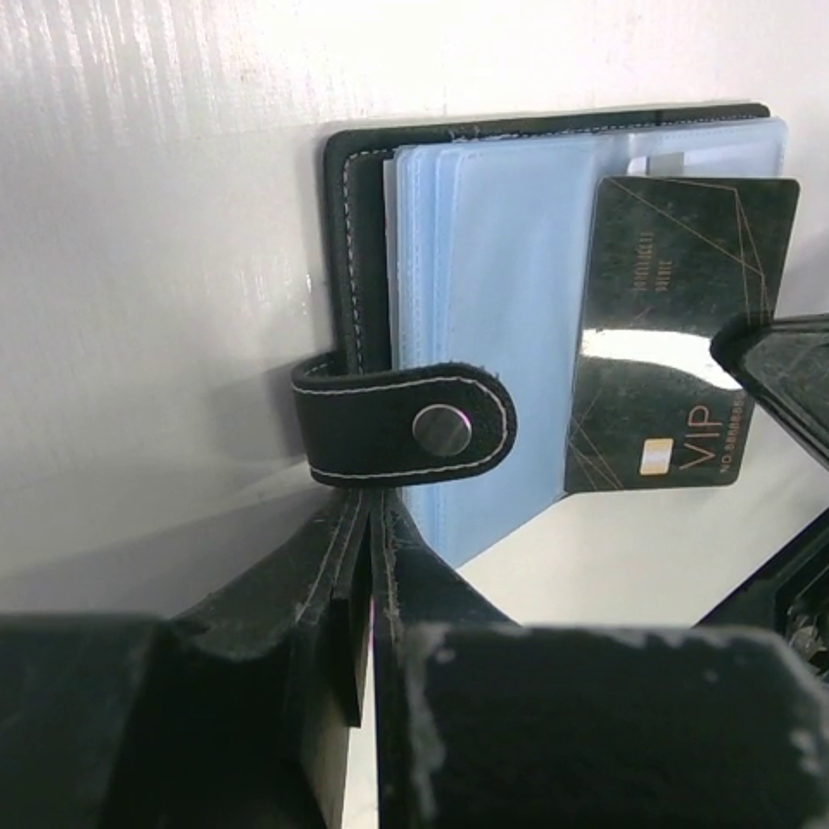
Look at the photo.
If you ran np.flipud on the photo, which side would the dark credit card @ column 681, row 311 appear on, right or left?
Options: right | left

right

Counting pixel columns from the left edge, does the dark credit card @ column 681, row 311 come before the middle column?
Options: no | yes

no

